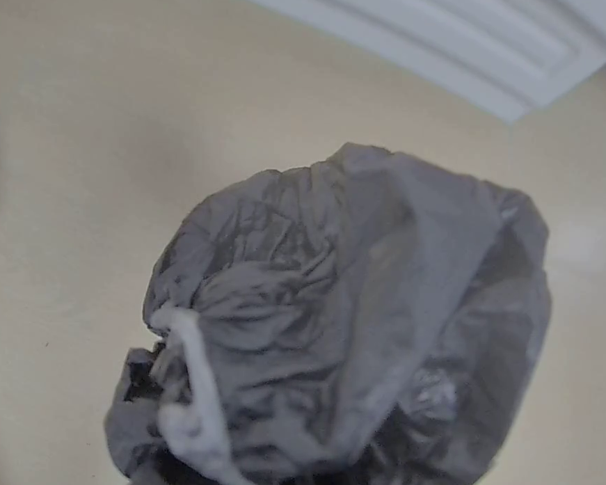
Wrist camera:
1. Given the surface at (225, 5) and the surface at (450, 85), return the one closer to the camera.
The surface at (225, 5).
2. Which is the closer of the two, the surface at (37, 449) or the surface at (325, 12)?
The surface at (37, 449).
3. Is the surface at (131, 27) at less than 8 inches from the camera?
No.
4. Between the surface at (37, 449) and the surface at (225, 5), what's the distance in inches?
Around 26.2 inches.
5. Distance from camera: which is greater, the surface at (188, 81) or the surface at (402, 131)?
The surface at (402, 131).
